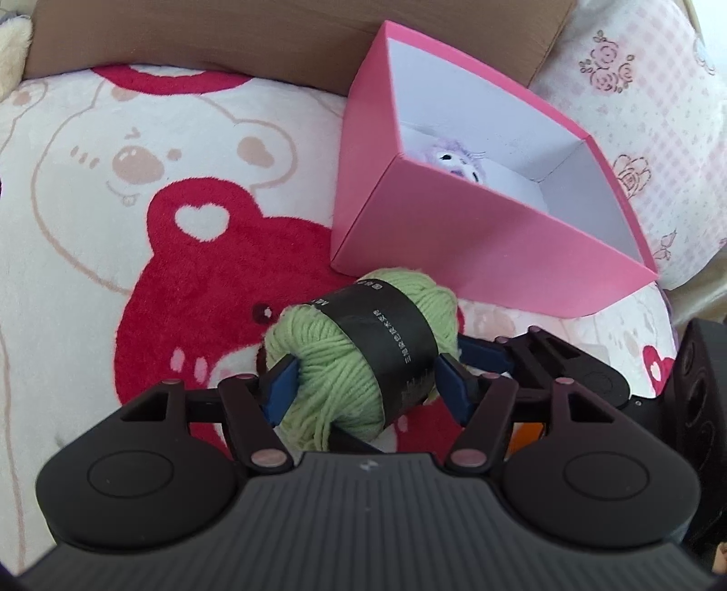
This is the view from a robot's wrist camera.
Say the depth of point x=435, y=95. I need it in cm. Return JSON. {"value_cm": 31.3}
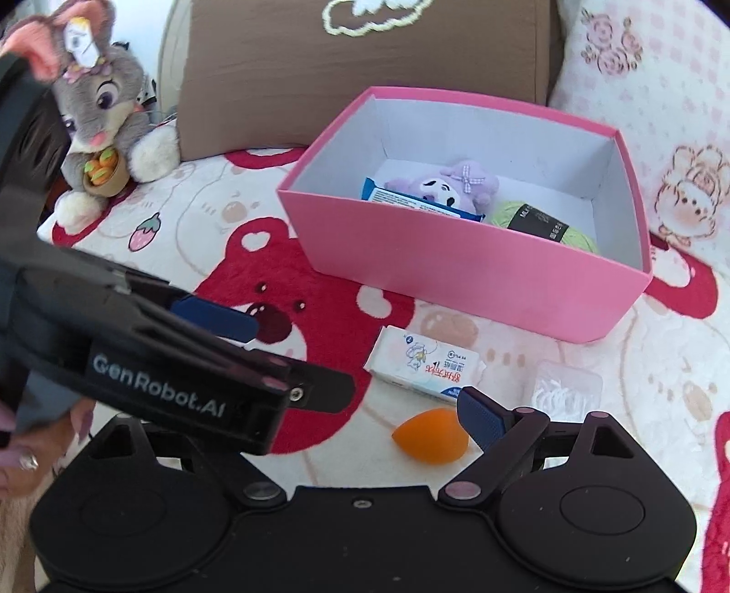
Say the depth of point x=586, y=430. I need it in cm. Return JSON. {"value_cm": 7.4}
